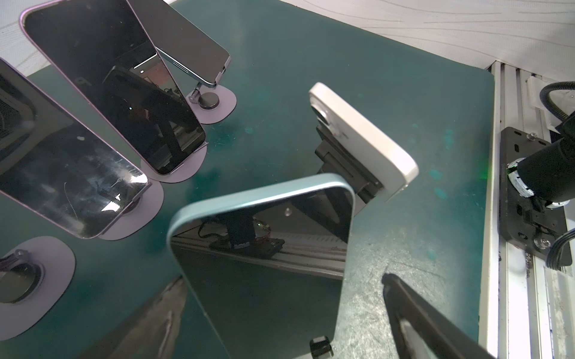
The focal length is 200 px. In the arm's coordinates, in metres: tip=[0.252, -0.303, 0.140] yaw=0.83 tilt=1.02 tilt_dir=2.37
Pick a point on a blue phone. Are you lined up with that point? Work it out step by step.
Blue phone: at (258, 244)
Spot straight below the gripper: (281, 289)
Offset right in the picture ≈ -0.011 m
Offset up in the picture ≈ 0.013 m
Picture right, in the arm's axes = (cos(yaw), sin(yaw)) = (cos(0.83), sin(0.83)) = (0.675, 0.738)
Picture up, in the arm's axes = (-sin(yaw), cos(yaw)) = (-0.738, 0.675)
Move = offset right * picture right + offset up * picture up = -0.011 * (0.675, 0.738) + 0.013 * (-0.738, 0.675) = (-0.017, 0.001) m
Goal = tip + move = (0.252, -0.303) + (-0.017, 0.001) = (0.235, -0.302) m
Length of the move = sqrt((-0.017)^2 + 0.001^2) = 0.017 m
Lined up (within 0.02 m)? 0.017 < 0.02, so yes
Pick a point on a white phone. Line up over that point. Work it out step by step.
White phone: at (390, 163)
Spot straight below the gripper: (281, 289)
Offset right in the picture ≈ 0.048 m
Offset up in the picture ≈ 0.045 m
Picture right, in the arm's axes = (cos(yaw), sin(yaw)) = (cos(0.83), sin(0.83)) = (0.675, 0.738)
Picture up, in the arm's axes = (-sin(yaw), cos(yaw)) = (-0.738, 0.675)
Move = offset right * picture right + offset up * picture up = 0.048 * (0.675, 0.738) + 0.045 * (-0.738, 0.675) = (-0.001, 0.066) m
Goal = tip + move = (0.252, -0.303) + (-0.001, 0.066) = (0.251, -0.237) m
Length of the move = sqrt((-0.001)^2 + 0.066^2) = 0.066 m
Lined up before moving (within 0.02 m)? 0.066 >= 0.02, so no
